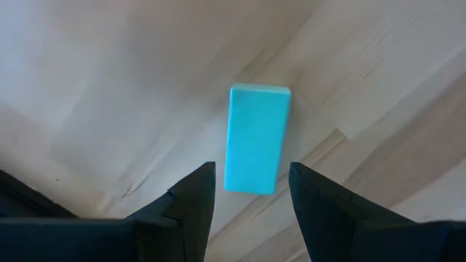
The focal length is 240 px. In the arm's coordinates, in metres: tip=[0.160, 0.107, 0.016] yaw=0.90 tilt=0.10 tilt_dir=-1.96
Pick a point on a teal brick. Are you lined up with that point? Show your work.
Teal brick: at (254, 138)
Spot straight below the gripper: (256, 155)
Offset right in the picture ~ -0.002 m
Offset up in the picture ~ 0.010 m
Picture right, in the arm's axes = (cos(yaw), sin(yaw)) = (cos(0.90), sin(0.90)) = (0.622, 0.783)
Picture up, in the arm's axes = (-sin(yaw), cos(yaw)) = (-0.783, 0.622)
Move = offset right * picture right + offset up * picture up = -0.002 * (0.622, 0.783) + 0.010 * (-0.783, 0.622) = (-0.009, 0.005) m
Goal = tip + move = (0.160, 0.107) + (-0.009, 0.005) = (0.151, 0.112) m
Distance to move = sqrt((-0.009)**2 + 0.005**2) = 0.010 m
Lined up (within 0.02 m)? 0.010 < 0.02, so yes
